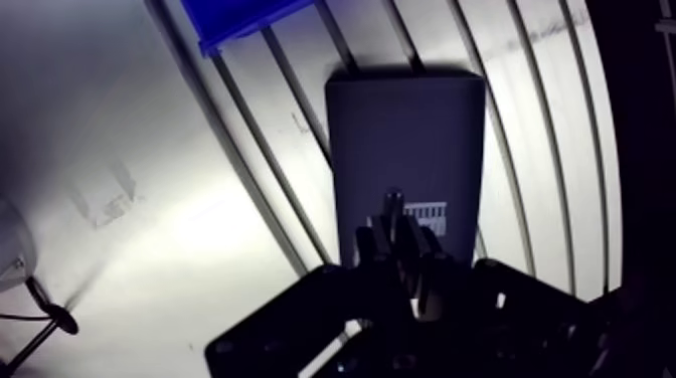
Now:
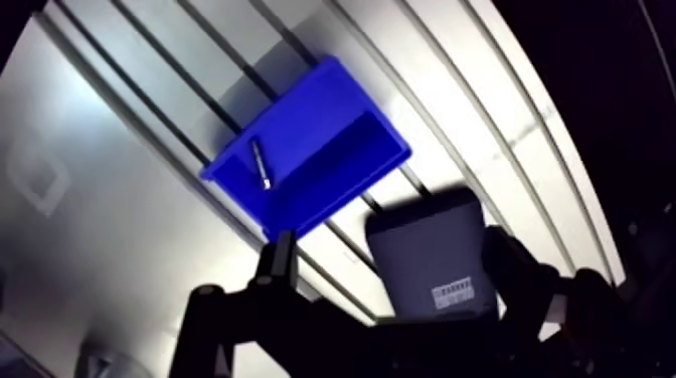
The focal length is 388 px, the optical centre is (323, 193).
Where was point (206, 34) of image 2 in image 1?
out of view
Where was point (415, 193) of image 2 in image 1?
[405, 61]
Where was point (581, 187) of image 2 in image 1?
[602, 132]
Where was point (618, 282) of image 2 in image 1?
[611, 286]
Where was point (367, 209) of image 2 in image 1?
[337, 60]
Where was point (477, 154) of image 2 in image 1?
[489, 34]
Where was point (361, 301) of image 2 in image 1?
[298, 194]
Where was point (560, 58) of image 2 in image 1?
hidden
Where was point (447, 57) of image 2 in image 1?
out of view
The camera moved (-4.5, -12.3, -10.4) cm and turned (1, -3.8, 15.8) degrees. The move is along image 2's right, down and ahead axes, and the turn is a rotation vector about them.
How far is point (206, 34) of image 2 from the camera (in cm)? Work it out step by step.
In image 1: out of view, so can't triangulate
Estimated depth ≈ 33.4 cm
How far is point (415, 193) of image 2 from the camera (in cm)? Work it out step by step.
In image 1: (405, 61)
Lens distortion: too large to triangulate
Estimated depth ≈ 39.9 cm
